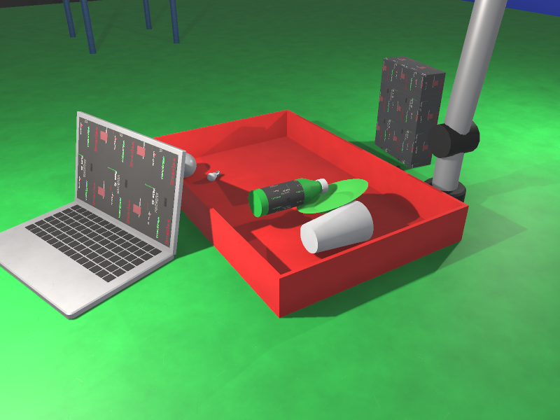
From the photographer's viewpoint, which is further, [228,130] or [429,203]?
[228,130]

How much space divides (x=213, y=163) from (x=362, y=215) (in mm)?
472

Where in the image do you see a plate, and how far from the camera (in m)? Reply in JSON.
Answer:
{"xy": [335, 197], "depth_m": 1.002}

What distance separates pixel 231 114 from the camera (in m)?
1.538

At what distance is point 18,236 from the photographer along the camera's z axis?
0.939 metres

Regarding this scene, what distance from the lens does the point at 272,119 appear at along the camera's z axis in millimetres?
1334

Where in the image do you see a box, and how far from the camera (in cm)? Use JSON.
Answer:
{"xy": [408, 109], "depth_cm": 117.9}

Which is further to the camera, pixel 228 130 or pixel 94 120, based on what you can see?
pixel 228 130

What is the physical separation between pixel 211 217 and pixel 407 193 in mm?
404

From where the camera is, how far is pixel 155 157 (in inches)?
34.50

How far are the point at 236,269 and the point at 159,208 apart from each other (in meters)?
0.172

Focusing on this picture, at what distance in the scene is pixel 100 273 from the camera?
0.844 meters

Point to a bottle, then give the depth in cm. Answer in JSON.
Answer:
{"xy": [285, 195], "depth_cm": 95.1}

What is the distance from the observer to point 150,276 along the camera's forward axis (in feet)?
2.816

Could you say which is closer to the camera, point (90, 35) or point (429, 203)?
point (429, 203)

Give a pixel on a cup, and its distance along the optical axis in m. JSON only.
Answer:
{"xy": [338, 228], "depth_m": 0.875}

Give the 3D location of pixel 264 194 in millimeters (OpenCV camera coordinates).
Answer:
(-27, -27, 934)

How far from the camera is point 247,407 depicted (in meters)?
0.633

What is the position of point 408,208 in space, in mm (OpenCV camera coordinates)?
(262, -4, 1044)

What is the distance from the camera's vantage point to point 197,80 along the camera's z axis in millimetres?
1848
